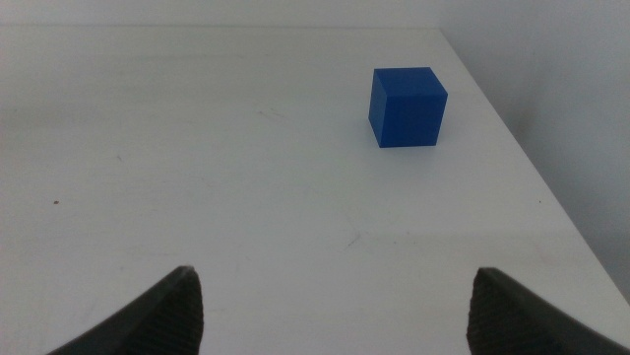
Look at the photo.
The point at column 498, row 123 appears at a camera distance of 16.6 inches.
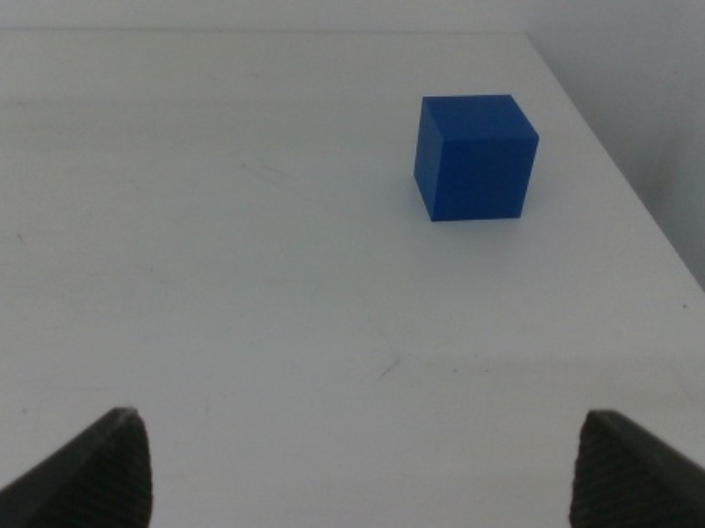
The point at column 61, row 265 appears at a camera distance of 13.6 inches.
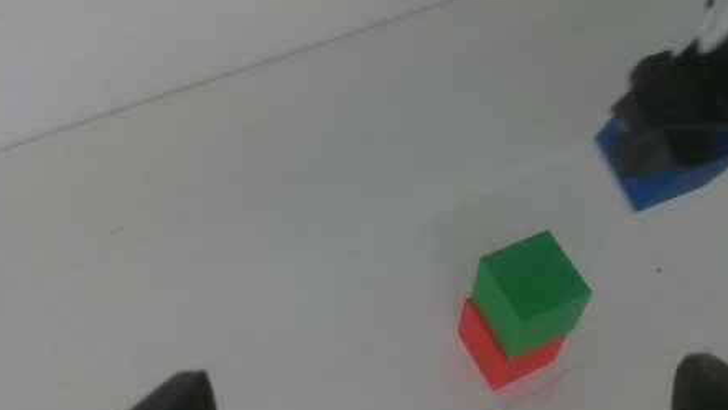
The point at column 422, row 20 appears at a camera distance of 28.9 inches.
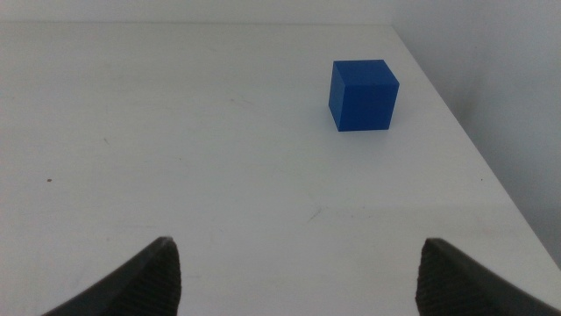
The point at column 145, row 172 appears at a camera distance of 13.1 inches.
